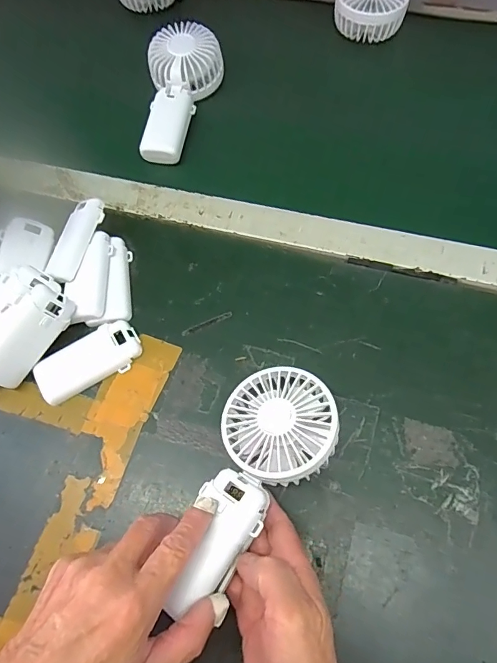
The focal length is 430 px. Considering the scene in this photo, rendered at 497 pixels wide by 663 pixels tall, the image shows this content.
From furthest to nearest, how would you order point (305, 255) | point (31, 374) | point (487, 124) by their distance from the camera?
point (487, 124) > point (305, 255) > point (31, 374)

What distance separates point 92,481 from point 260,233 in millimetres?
279

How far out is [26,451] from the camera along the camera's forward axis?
36.8 cm

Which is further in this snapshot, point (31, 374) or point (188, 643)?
point (31, 374)

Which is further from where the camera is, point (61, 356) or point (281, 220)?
point (281, 220)

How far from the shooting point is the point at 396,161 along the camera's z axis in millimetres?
663

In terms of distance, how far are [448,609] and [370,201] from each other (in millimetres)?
565

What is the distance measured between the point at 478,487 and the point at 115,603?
28.2 cm

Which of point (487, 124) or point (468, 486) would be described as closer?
point (468, 486)

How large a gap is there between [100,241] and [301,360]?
227 mm

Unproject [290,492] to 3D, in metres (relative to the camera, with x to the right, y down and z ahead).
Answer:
(0.034, 0.130, 0.345)

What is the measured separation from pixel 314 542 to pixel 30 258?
0.358 meters

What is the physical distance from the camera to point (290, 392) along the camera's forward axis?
0.331 meters

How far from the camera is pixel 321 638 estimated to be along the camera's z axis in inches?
9.19

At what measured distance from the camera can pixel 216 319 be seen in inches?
16.15

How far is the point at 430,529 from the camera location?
33.2cm

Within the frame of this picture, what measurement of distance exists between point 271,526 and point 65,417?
204mm

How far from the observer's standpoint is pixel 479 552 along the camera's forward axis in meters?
0.325

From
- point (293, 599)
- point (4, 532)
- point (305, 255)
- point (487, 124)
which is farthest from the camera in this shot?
point (487, 124)

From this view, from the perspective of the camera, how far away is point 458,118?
24.54 inches

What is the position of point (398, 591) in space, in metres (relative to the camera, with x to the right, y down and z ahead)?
(0.111, 0.193, 0.316)

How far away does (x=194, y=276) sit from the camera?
1.407 feet

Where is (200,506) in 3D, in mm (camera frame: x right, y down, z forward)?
(-32, 116, 282)
